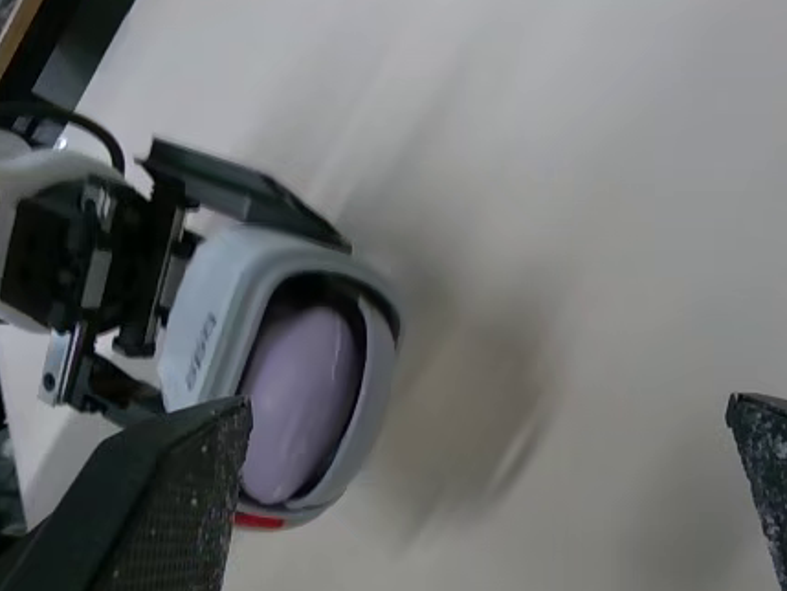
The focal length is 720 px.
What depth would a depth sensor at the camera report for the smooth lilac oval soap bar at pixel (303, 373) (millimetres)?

Somewhere near 167 millimetres.

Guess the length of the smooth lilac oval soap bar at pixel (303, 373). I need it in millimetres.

I'd say 47 millimetres.

